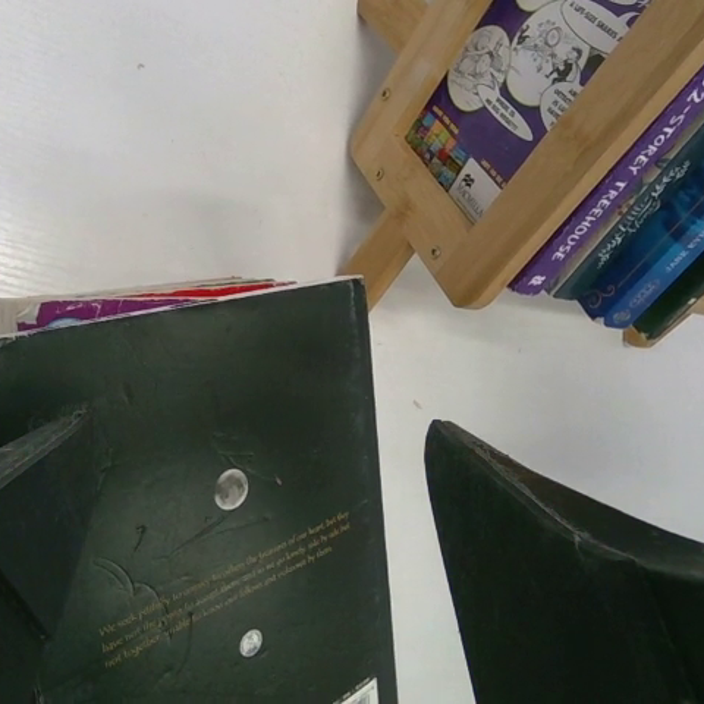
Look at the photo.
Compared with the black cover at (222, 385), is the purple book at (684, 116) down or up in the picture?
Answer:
up
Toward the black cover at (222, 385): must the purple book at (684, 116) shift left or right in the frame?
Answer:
left
